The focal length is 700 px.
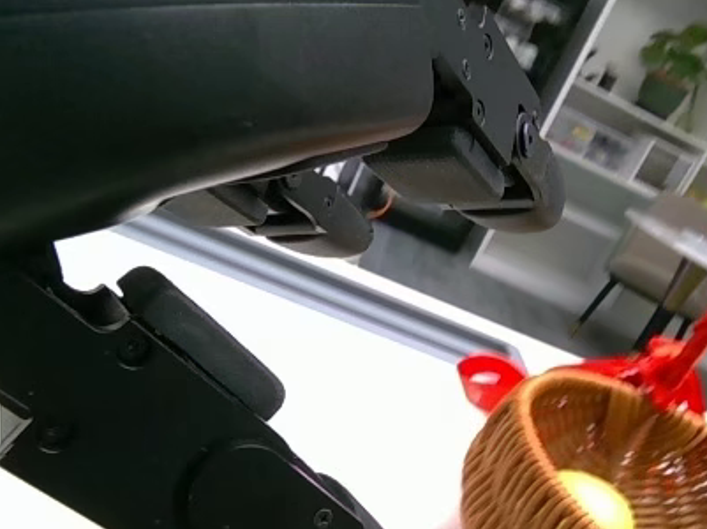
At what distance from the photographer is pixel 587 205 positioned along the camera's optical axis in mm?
3952

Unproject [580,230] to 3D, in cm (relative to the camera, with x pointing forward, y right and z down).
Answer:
(378.6, 125.8, -19.1)

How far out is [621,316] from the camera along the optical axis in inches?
146.67

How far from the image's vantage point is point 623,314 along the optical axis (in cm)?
371.9

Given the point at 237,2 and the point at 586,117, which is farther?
the point at 586,117

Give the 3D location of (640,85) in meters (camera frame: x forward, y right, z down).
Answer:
(3.805, 1.596, -0.997)

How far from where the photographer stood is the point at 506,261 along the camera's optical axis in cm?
387.7

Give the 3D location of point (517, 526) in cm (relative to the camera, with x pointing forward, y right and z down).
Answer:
(25.0, 6.1, 9.7)

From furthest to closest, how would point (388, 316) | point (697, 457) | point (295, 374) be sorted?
1. point (388, 316)
2. point (295, 374)
3. point (697, 457)

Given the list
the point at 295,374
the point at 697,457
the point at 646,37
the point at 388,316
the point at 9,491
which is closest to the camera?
the point at 9,491

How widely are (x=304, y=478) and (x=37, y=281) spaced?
0.145 ft

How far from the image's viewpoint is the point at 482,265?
3893 mm

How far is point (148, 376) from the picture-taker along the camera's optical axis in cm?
9.0

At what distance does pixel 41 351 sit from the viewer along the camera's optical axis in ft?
0.274

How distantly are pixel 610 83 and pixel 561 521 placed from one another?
400.6 cm

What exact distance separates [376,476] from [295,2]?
34.5 cm

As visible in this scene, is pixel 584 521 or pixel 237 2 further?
pixel 584 521

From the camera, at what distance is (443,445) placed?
0.446 metres

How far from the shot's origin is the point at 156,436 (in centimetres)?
9.1

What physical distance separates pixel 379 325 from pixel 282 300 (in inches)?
3.35

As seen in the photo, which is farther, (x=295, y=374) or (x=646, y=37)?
(x=646, y=37)

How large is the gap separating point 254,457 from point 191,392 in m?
0.013
